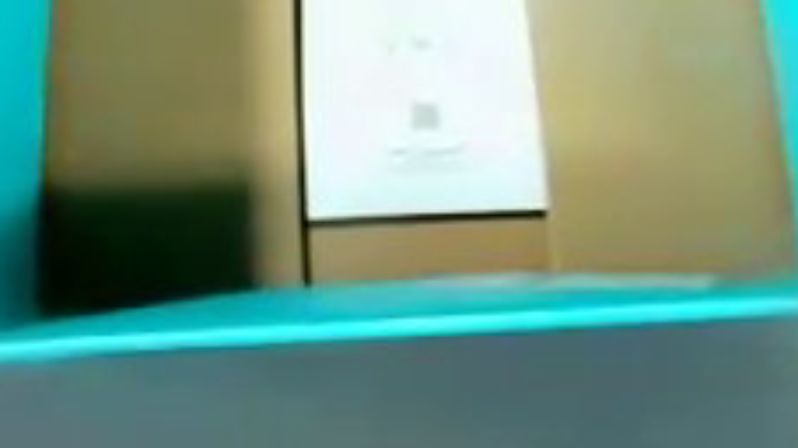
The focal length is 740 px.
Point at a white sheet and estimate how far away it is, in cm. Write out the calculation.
Location: (418, 64)
Endpoints: (303, 69), (534, 60)
Span in pixels = √((534 − 303)² + (69 − 60)²) = 231 px
Actual span ≈ 11.4 cm
Depth = focal length × actual span / span in pixels = 740 × 11.4 / 231 = 36.5 cm
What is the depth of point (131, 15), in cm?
34.2
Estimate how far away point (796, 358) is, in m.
0.35
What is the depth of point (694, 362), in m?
0.35
